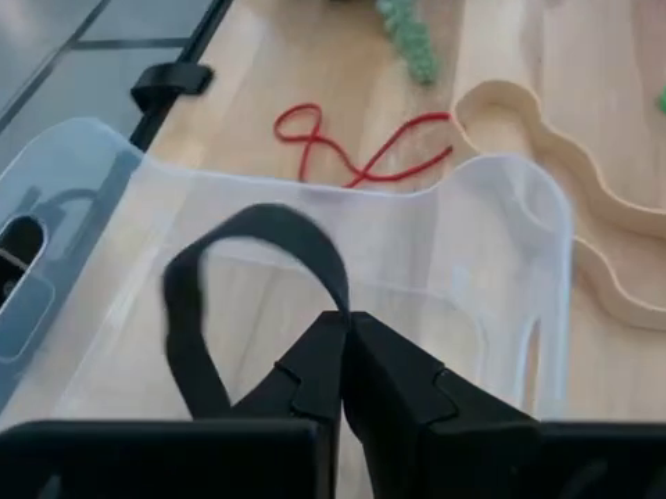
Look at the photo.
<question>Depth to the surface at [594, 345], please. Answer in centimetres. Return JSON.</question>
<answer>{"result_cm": 17.5}</answer>
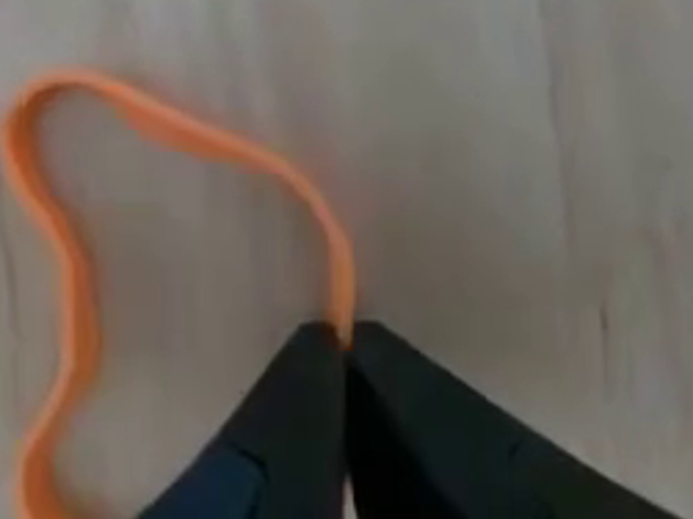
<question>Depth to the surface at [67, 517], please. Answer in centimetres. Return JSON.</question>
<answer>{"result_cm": 10.2}</answer>
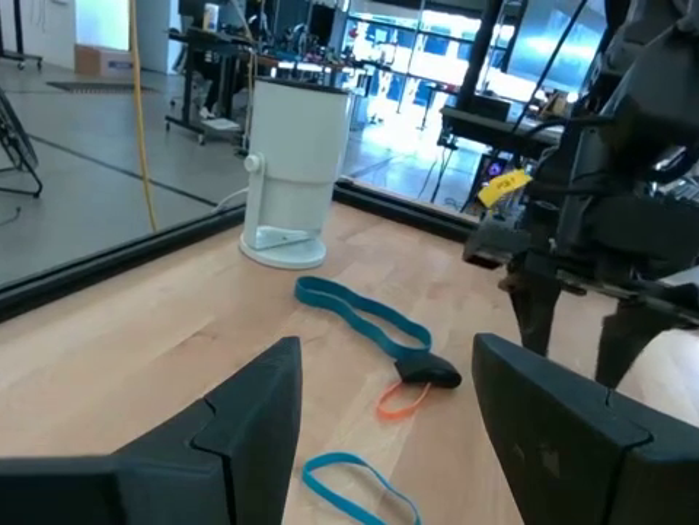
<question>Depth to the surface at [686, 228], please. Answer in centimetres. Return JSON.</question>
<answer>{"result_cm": 27.8}</answer>
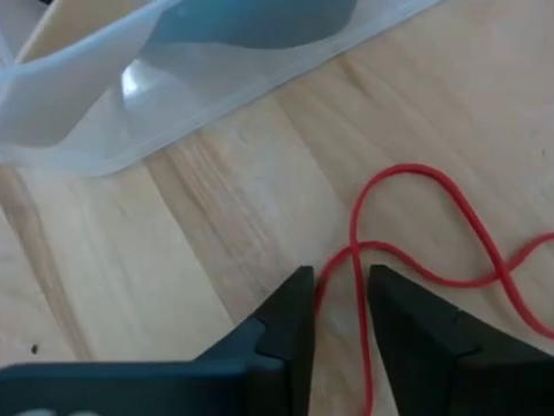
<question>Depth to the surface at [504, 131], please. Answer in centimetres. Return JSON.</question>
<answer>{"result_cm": 10.1}</answer>
